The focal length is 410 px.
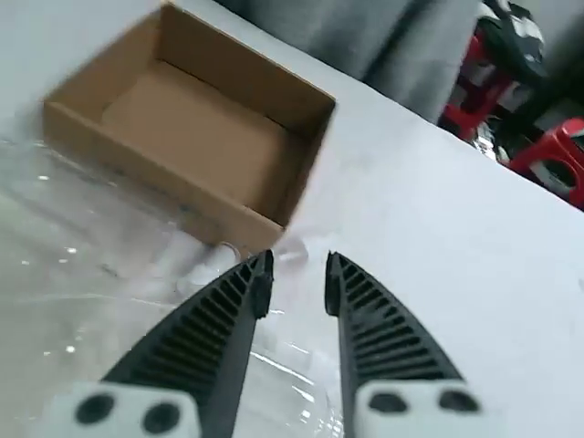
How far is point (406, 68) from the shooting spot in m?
0.507

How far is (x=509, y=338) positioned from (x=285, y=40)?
41.8 cm

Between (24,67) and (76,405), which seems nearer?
(76,405)

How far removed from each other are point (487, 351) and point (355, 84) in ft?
1.241

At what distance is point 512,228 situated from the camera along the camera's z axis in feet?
1.752

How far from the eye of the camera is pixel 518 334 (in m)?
0.419

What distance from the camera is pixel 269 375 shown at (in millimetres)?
282

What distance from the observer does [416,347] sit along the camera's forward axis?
0.306 feet

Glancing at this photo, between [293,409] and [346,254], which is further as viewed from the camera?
[346,254]

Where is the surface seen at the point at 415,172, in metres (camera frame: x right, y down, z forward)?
(0.142, -0.059, 0.513)

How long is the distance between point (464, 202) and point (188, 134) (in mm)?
344

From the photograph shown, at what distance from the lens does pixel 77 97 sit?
0.987ft

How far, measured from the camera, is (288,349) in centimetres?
30.0

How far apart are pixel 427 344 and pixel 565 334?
0.452 m

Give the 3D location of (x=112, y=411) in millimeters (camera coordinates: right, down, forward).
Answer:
(-32, 33, 71)

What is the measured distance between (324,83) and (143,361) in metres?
0.500

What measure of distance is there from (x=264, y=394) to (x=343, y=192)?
223mm

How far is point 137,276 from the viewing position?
0.895 ft

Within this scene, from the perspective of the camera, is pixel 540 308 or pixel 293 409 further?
pixel 540 308

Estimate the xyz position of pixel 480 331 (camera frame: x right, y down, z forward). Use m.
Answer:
(0.172, 0.108, 0.397)

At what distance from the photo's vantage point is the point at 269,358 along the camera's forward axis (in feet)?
0.950

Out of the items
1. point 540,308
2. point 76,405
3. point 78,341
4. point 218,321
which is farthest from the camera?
point 540,308

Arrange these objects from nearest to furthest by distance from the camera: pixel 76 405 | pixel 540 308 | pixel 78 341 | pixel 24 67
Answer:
pixel 76 405
pixel 78 341
pixel 24 67
pixel 540 308
